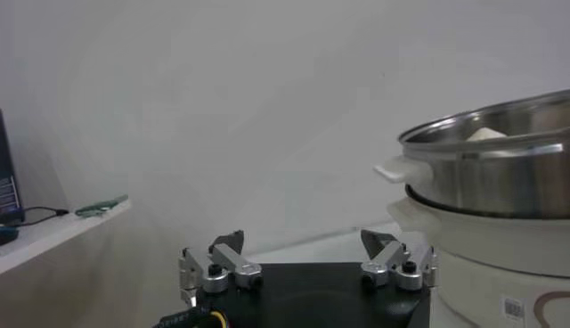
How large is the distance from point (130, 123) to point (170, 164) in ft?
0.425

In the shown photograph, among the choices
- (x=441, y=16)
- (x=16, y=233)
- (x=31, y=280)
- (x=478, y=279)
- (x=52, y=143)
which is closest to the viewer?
(x=478, y=279)

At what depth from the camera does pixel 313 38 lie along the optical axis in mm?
622

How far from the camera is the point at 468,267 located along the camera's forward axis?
302 mm

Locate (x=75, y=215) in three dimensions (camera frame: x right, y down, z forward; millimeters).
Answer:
(-376, 85, 512)

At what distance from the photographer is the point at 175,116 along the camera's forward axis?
66.2 cm

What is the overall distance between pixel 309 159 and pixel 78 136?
542mm

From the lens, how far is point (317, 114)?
0.648m

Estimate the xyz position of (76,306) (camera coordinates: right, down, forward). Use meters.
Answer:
(-0.549, 0.360, 0.750)

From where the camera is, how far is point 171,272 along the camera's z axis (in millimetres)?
726

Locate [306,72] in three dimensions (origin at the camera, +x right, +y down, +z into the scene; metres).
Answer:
(0.041, -0.204, 0.634)

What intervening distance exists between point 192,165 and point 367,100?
0.421 meters

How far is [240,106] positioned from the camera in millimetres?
652

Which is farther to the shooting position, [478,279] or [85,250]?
[85,250]

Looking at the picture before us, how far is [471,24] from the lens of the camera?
599mm

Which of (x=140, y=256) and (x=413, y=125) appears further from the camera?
(x=140, y=256)

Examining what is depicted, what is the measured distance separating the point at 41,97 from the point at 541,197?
90.7cm

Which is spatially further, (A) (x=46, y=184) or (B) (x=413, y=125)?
(A) (x=46, y=184)

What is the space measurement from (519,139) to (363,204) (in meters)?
0.458

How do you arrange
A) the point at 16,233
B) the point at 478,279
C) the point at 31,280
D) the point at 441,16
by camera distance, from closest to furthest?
1. the point at 478,279
2. the point at 16,233
3. the point at 441,16
4. the point at 31,280

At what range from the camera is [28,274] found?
29.19 inches

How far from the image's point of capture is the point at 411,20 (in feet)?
1.989

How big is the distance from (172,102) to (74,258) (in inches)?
18.58
